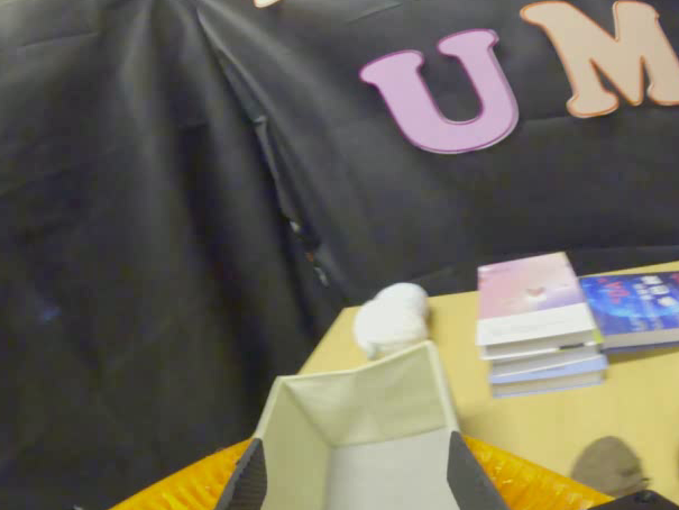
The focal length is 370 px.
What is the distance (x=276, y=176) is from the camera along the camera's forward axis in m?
0.95

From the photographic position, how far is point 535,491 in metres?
0.07

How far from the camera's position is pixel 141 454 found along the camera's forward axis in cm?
45.3

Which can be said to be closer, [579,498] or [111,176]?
[579,498]

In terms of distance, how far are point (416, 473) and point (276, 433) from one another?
0.561 ft

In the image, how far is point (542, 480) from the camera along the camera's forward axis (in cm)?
8.0

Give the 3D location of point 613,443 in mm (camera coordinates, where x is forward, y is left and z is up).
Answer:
(272, -307, -228)

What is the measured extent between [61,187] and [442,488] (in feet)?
2.63

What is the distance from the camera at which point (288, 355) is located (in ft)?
2.88

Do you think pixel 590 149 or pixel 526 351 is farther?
pixel 590 149

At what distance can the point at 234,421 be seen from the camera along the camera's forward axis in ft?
2.15

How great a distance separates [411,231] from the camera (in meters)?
0.90

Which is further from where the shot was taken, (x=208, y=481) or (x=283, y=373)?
(x=283, y=373)

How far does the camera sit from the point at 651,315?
36.6cm

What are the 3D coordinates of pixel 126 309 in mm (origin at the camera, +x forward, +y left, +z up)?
(578, 385, -98)

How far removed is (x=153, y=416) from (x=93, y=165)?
1.801 feet

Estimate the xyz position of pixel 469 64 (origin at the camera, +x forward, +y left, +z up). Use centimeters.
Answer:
(66.9, -27.0, 48.9)

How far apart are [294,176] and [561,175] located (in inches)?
25.69

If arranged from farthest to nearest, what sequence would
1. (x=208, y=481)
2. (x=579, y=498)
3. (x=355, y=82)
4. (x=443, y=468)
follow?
(x=355, y=82), (x=443, y=468), (x=208, y=481), (x=579, y=498)

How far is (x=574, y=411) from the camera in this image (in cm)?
34.5

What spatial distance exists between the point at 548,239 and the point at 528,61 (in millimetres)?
472

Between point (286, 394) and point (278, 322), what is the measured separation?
19.77 inches

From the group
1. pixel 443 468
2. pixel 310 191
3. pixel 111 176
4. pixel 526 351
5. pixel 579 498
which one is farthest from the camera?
pixel 310 191
